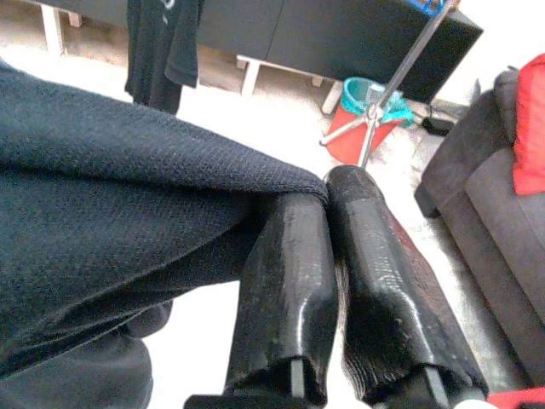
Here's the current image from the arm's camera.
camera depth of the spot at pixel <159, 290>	9.2 cm
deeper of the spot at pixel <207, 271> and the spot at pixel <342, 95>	The spot at pixel <342, 95>
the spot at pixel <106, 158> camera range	6.2 cm
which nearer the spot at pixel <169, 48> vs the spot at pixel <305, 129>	The spot at pixel <169, 48>
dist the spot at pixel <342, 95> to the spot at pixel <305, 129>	23.3 cm
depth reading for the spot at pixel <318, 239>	6.2 cm
